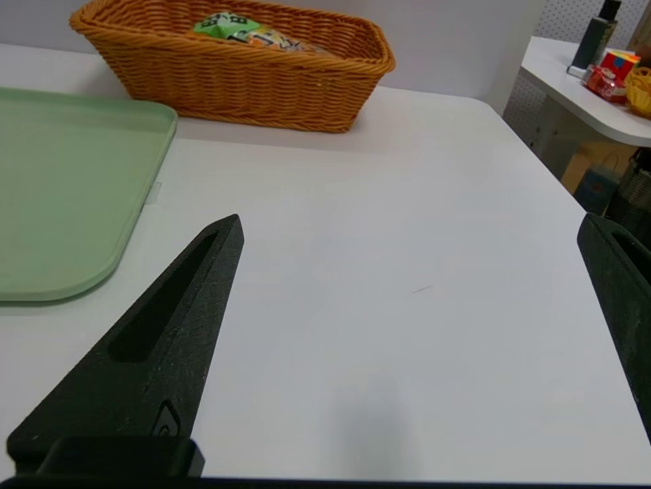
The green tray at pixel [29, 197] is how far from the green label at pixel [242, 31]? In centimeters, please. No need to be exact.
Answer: It comes to 26 centimetres.
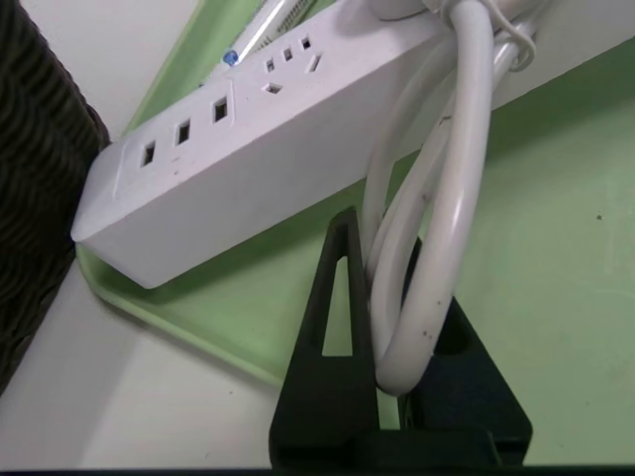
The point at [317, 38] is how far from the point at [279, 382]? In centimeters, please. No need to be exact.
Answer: It comes to 10 centimetres.
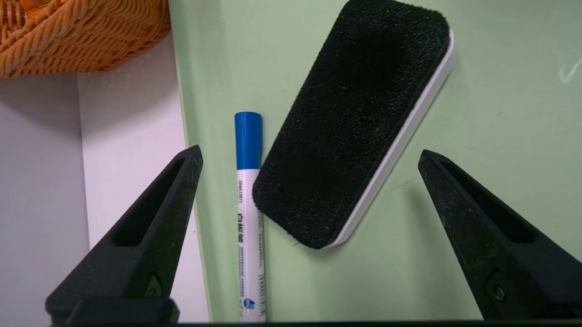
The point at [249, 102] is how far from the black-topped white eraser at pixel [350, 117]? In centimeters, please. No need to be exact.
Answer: It comes to 9 centimetres.
